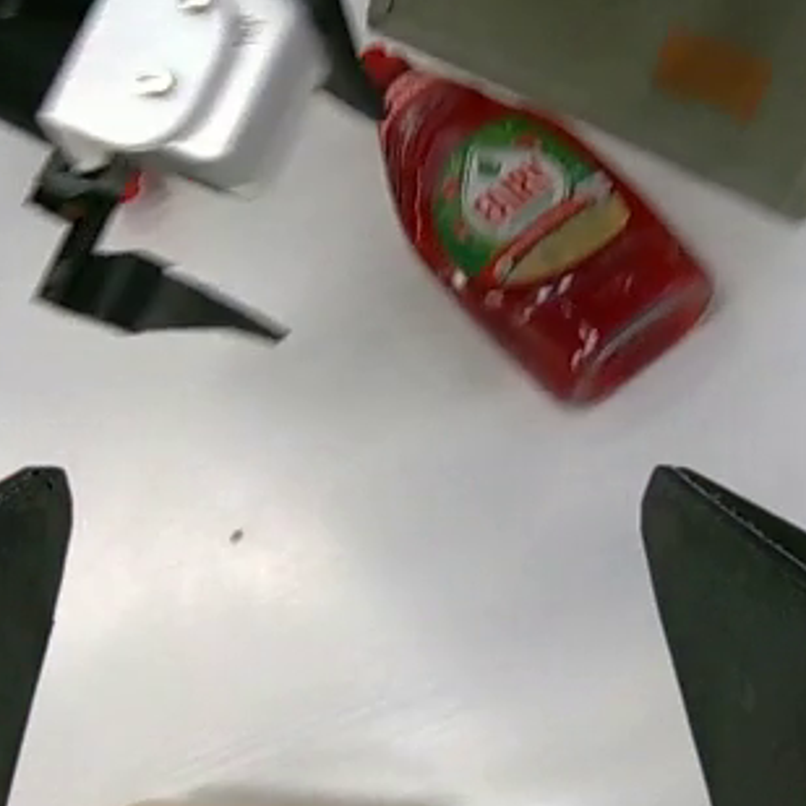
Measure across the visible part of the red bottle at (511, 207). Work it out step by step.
Real size ≈ 8.8 cm
Endpoints: (438, 281), (580, 139)
Size in the image = √((580 − 438)² + (281 − 139)²) = 201 px
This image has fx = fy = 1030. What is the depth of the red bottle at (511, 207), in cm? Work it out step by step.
Distance from the camera = focal length × real size / size in the image = 1030 × 8.8 / 201 = 45.1 cm
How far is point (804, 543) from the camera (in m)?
0.110
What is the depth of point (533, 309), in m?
0.416
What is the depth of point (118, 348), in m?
0.514
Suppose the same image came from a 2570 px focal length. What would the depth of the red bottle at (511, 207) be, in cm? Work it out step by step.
Distance from the camera = focal length × real size / size in the image = 2570 × 8.8 / 201 = 112.5 cm
